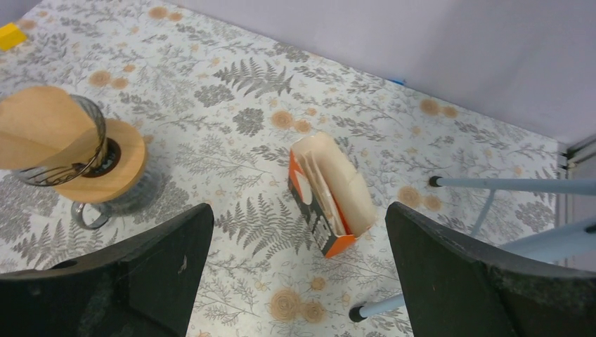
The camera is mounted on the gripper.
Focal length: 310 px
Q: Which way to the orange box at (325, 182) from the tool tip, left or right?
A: right
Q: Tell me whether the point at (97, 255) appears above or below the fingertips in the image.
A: below
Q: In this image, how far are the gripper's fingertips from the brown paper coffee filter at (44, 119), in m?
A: roughly 0.35 m
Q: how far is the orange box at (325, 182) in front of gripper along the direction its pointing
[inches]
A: roughly 6 in
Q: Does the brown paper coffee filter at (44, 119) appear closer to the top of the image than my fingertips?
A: yes
